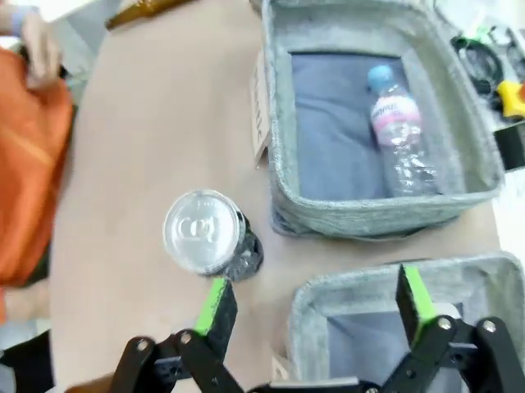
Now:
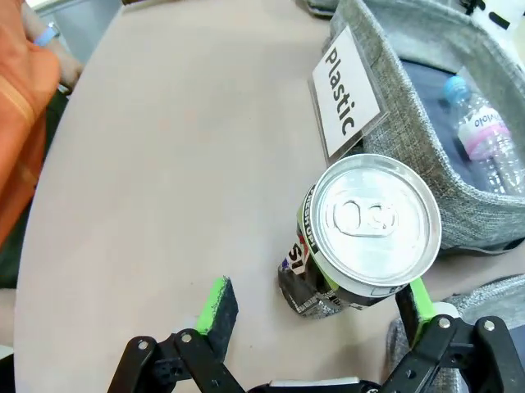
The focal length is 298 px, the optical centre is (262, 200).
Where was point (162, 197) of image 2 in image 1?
[141, 196]
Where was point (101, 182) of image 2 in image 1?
[102, 187]
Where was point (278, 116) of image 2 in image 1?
[221, 126]
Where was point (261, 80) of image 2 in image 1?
[211, 94]
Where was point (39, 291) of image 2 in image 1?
[68, 264]
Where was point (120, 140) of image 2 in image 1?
[113, 155]
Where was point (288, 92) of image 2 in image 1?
[231, 102]
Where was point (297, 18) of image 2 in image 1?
[250, 23]
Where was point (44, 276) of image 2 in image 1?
[71, 254]
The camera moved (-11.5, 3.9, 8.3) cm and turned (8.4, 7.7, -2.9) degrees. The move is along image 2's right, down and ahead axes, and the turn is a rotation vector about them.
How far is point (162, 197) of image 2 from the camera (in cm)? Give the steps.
Match in image 1: (141, 196)
Lens distortion: too large to triangulate
Estimated depth ≈ 24.7 cm
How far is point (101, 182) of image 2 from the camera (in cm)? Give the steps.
Match in image 1: (102, 187)
Lens distortion: too large to triangulate
Estimated depth ≈ 25.2 cm
